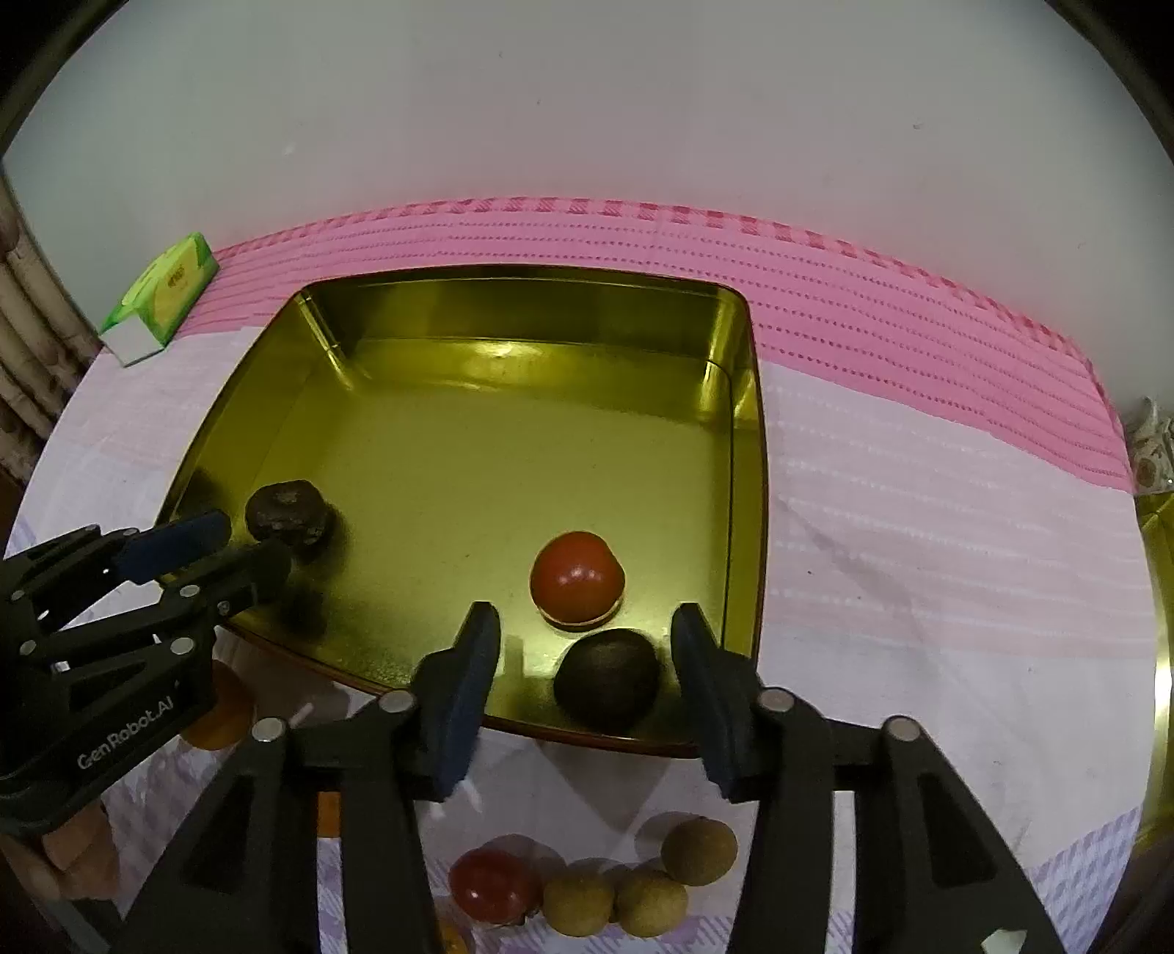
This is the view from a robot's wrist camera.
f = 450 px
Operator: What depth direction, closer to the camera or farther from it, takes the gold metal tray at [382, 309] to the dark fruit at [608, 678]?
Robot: closer
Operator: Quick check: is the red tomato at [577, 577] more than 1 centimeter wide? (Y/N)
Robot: Y
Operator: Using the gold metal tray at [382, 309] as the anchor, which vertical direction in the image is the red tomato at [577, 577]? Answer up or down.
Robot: down
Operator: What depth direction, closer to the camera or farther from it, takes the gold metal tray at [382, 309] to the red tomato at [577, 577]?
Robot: closer
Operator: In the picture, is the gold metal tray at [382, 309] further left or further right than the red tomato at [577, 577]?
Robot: left
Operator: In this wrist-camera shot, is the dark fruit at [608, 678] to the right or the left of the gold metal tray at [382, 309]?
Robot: right
